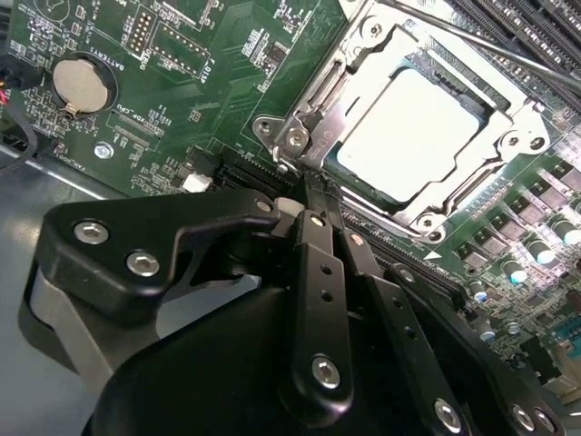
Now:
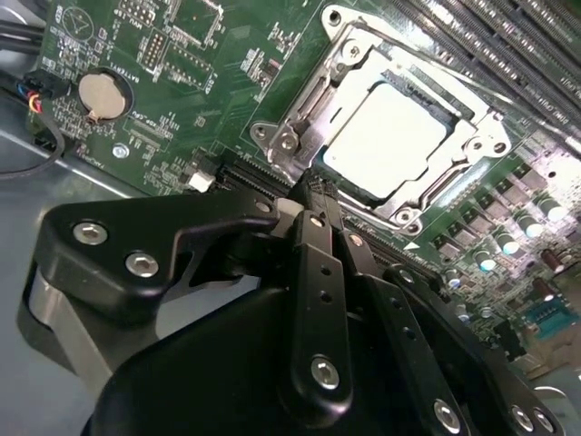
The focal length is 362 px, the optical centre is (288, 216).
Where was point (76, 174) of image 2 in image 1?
[52, 178]
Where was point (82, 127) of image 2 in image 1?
[58, 123]
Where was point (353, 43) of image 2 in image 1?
[374, 20]
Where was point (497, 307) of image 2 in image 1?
[526, 322]
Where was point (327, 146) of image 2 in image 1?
[341, 143]
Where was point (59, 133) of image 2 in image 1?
[30, 129]
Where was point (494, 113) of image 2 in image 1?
[533, 104]
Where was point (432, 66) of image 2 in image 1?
[466, 47]
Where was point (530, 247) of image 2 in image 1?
[565, 256]
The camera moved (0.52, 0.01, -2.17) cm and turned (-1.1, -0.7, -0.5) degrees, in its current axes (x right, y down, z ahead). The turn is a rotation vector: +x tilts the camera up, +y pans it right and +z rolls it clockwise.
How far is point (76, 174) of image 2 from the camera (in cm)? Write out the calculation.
Same point in image 1: (52, 178)
Lens distortion: small
With the camera's turn undone = (52, 178) rotated by (1.1, 0.7, 0.5) degrees = (58, 169)
Parallax in x = 58 − 76 = -18 px
Pixels from centre = 58 − 288 = -230 px
Depth = (focal length × move right − pixels from centre × move ahead) ÷ parallax = (362 × 0.52 − (-230) × (-2.17)) ÷ (-18) = (188.24 − 499.1) ÷ (-18) = -310.86 ÷ (-18) = 17.3 cm
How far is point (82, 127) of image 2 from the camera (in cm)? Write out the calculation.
Same point in image 1: (58, 123)
Lens distortion: small
With the camera's turn undone = (58, 123) rotated by (1.1, 0.7, 0.5) degrees = (64, 114)
Parallax in x = 64 − 82 = -18 px
Pixels from centre = 64 − 288 = -224 px
Depth = (focal length × move right − pixels from centre × move ahead) ÷ parallax = (362 × 0.52 − (-224) × (-2.17)) ÷ (-18) = (188.24 − 486.08) ÷ (-18) = -297.84 ÷ (-18) = 16.5 cm
